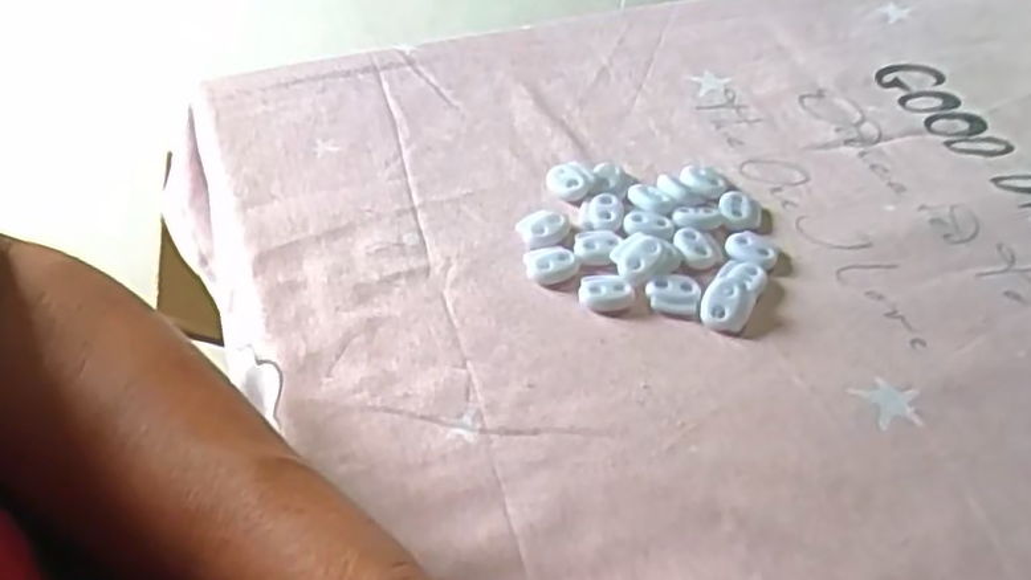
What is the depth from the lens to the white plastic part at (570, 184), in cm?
38.8
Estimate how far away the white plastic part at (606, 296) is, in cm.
34.3
